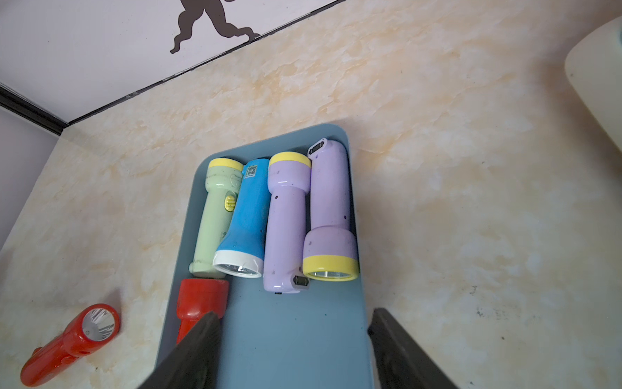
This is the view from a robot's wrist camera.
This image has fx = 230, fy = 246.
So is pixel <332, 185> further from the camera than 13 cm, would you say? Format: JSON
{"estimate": true}
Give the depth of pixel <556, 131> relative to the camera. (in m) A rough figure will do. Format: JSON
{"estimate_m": 0.21}
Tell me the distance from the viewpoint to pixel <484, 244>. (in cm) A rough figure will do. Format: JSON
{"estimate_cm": 19}
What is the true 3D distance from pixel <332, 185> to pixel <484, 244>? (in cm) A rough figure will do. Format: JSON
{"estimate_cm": 13}
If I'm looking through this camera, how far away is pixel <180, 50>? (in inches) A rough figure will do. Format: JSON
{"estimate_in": 18}
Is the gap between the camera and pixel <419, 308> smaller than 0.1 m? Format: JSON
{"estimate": false}
